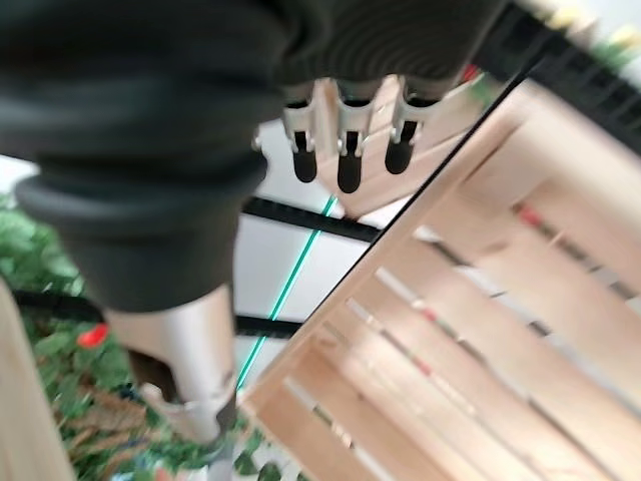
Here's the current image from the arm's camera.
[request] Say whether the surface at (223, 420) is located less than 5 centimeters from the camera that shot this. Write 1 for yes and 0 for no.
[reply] 0
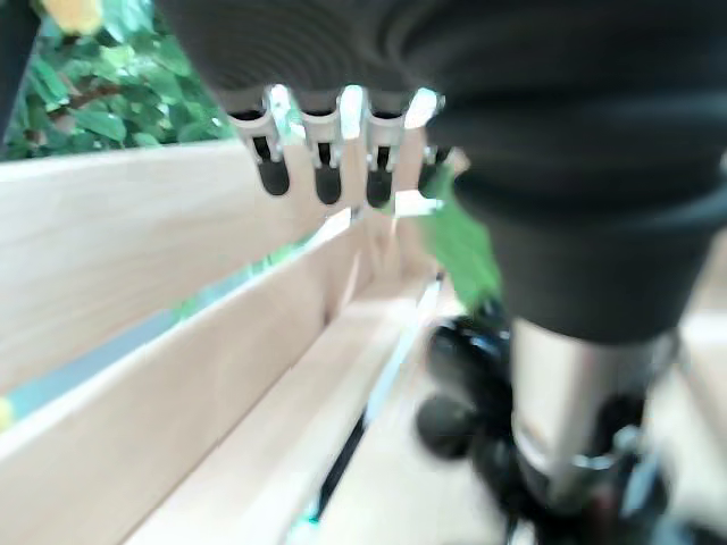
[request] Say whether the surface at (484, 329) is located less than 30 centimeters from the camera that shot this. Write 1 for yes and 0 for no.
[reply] 1
